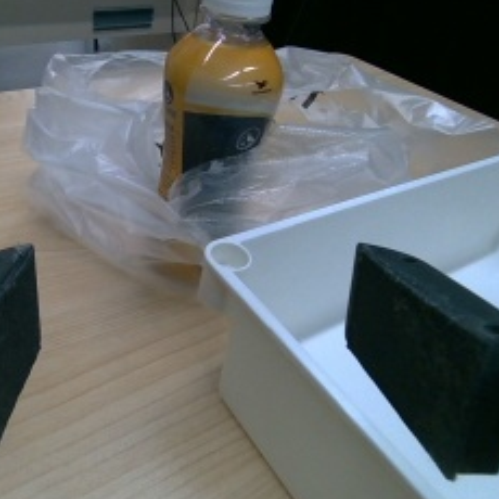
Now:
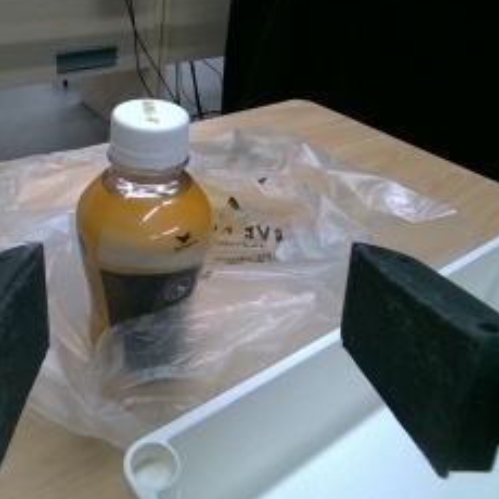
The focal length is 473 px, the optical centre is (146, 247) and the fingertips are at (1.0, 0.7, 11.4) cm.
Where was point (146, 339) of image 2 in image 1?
[219, 176]
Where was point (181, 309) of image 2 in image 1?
[249, 156]
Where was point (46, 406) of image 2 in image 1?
[132, 219]
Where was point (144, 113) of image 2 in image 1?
out of view
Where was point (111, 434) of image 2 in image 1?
[190, 239]
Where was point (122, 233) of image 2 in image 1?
[209, 73]
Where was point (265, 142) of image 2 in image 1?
[315, 61]
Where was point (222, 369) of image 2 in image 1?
[286, 200]
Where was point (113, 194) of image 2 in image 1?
[204, 39]
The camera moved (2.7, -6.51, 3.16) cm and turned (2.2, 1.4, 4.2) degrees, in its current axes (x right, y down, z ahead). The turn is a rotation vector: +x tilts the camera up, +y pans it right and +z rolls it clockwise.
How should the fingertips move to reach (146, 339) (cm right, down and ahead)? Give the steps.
Match in image 1: (219, 176)
Lens distortion: small
Corrected for the turn = (219, 176) rotated by (-2.2, -1.4, -4.2) degrees = (202, 190)
Disparity in y = 190 - 339 = -149 px
Pixels from centre = 190 - 247 = -57 px
Depth = (focal length × move down - pixels from centre × move ahead) / disparity = (473 × (-6.51) - (-57) × 3.16) / (-149) = (-3079.23 - (-180.12)) / (-149) = -2899.11 / (-149) = 19.5 cm
Right of the camera = (x - centre x) × depth / focal length = (146 - 146) × 19.5 / 473 = 0.0 cm
Down from the camera = (y - centre y) × depth / focal length = (339 - 247) × 19.5 / 473 = 3.8 cm
From the fingertips = (right, down, depth) - fingertips = (0.0, 3.8, 19.5) - (1.0, 0.7, 11.4) = (-1.0, 3.1, 8.1) cm
Between the fingers? no
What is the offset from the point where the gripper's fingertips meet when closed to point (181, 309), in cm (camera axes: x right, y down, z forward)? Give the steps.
Match in image 1: (249, 156)
Lens distortion: small
Corrected for the turn = (249, 156) rotated by (-2.2, -1.4, -4.2) degrees = (230, 168)
Disparity in y = 168 - 309 = -141 px
Pixels from centre = 168 - 247 = -79 px
Depth = (focal length × move down - pixels from centre × move ahead) / disparity = (473 × (-6.51) - (-79) × 3.16) / (-141) = (-3079.23 - (-249.64)) / (-141) = -2829.59 / (-141) = 20.1 cm
Right of the camera = (x - centre x) × depth / focal length = (181 - 146) × 20.1 / 473 = 1.5 cm
Down from the camera = (y - centre y) × depth / focal length = (309 - 247) × 20.1 / 473 = 2.6 cm
From the fingertips = (right, down, depth) - fingertips = (1.5, 2.6, 20.1) - (1.0, 0.7, 11.4) = (0.5, 1.9, 8.7) cm
Between the fingers? no
